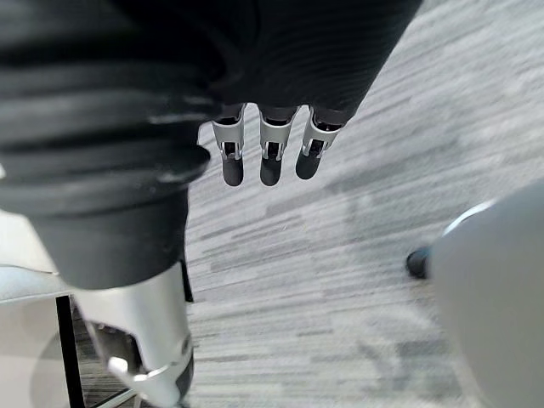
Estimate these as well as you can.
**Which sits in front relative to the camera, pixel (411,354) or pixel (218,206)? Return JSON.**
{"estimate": "pixel (411,354)"}

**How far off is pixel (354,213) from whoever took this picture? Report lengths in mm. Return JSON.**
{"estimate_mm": 575}

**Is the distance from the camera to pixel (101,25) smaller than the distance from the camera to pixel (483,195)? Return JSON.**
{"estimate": true}

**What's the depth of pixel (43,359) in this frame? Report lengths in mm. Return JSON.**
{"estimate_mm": 900}

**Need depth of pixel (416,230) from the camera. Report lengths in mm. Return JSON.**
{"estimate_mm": 517}

